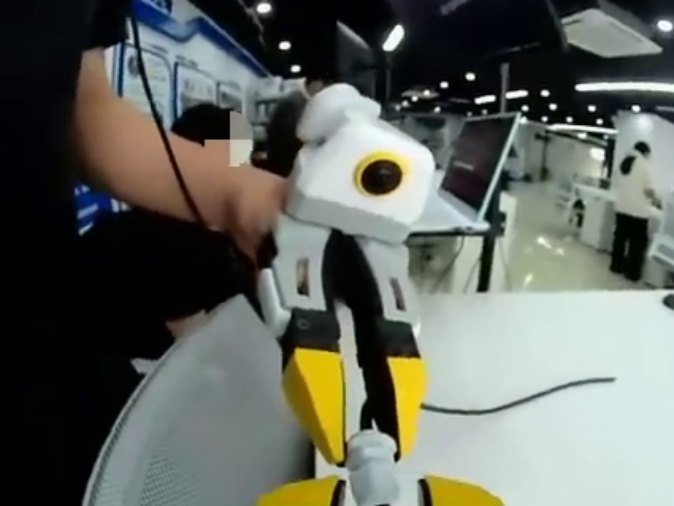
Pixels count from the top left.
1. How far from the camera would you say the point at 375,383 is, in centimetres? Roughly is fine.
15
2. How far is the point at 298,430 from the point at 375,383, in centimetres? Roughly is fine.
25
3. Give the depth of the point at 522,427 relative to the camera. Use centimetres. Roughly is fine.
32
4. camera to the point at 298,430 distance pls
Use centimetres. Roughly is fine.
34
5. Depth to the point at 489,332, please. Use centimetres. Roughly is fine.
52
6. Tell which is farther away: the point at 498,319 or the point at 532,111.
point at 532,111
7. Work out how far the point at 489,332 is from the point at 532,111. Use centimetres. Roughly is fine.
604
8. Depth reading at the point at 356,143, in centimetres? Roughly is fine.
16
